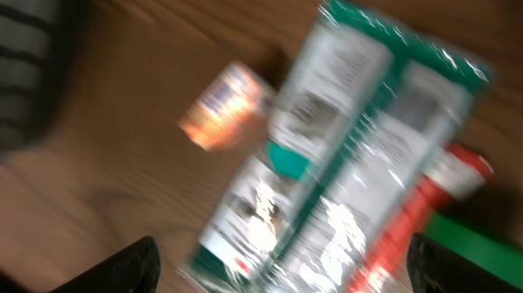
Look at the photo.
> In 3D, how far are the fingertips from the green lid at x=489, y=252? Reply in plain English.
The green lid at x=489, y=252 sits 0.156 m from the gripper's fingertips.
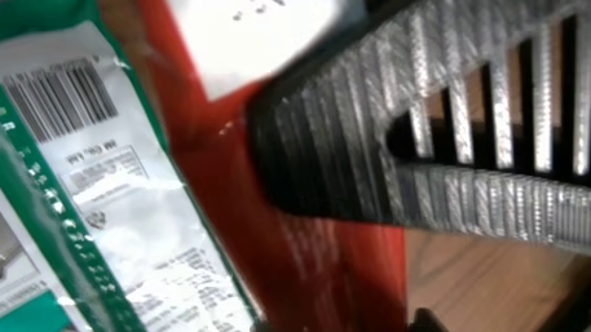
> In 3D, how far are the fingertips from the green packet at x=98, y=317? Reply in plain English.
The green packet at x=98, y=317 sits 0.171 m from the gripper's fingertips.
